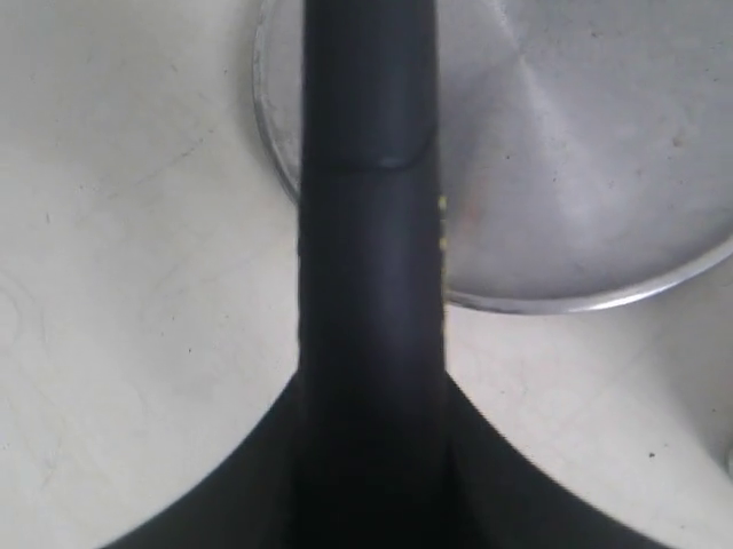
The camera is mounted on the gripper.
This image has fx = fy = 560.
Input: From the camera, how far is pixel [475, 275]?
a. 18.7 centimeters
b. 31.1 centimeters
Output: a
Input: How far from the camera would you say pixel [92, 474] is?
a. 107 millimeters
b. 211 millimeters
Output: b
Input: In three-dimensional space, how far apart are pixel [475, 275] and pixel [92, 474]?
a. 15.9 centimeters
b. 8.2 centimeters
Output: a
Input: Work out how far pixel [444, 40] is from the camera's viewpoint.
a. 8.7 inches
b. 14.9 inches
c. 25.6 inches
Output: a
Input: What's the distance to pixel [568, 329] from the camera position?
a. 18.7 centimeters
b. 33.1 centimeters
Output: a
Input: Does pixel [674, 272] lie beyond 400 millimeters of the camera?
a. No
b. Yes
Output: a
